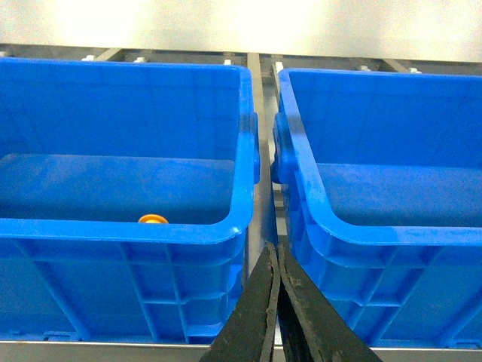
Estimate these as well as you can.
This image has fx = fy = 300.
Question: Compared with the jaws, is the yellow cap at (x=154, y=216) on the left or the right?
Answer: Looks like left.

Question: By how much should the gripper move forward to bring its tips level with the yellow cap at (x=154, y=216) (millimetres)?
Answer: 226 mm forward.

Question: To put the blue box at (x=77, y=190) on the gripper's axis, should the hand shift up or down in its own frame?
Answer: Go down.

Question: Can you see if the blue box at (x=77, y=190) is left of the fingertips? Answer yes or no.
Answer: yes

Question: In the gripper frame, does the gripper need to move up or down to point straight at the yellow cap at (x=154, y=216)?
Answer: Shift down.

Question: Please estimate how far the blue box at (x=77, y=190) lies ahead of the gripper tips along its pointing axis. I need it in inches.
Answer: That'd be 12.4 in.

